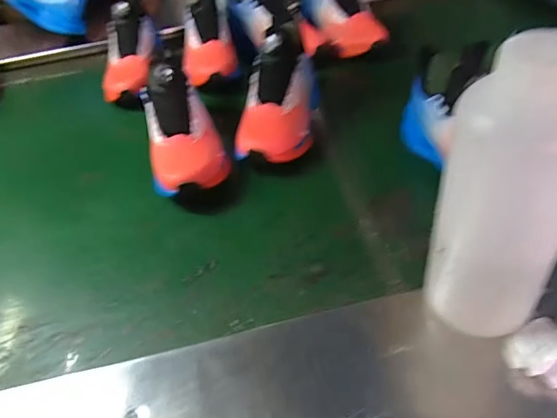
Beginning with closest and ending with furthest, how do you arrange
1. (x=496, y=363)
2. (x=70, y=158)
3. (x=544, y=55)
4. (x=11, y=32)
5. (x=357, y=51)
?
(x=544, y=55) → (x=496, y=363) → (x=70, y=158) → (x=357, y=51) → (x=11, y=32)

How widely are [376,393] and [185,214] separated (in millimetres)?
338

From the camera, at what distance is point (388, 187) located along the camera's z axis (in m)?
0.60

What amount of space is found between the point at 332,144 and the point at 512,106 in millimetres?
412

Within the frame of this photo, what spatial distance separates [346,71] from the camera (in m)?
0.88

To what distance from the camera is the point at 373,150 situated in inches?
26.04

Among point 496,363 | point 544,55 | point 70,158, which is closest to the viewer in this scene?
point 544,55

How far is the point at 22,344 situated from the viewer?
19.57 inches

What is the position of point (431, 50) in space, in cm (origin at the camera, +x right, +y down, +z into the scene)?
(20.8, -21.6, 63.3)

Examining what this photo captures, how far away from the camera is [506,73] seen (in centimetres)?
28.5

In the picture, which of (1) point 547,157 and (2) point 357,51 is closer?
(1) point 547,157

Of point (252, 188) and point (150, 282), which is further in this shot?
point (252, 188)

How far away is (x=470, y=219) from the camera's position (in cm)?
35.4

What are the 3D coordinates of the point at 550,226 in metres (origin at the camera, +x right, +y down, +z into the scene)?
(0.193, 0.013, 0.330)

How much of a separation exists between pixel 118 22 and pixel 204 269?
1.826 ft

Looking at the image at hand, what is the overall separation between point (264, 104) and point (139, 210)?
22.9 cm

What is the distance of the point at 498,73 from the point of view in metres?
0.29

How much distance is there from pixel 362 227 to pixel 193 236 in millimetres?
212

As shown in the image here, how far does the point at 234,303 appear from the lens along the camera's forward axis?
1.670 feet

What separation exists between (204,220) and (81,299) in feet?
0.57

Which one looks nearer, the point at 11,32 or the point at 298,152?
the point at 298,152

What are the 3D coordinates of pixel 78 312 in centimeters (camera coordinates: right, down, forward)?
(-22.6, 11.7, 52.5)

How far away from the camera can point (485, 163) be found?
31.9 cm
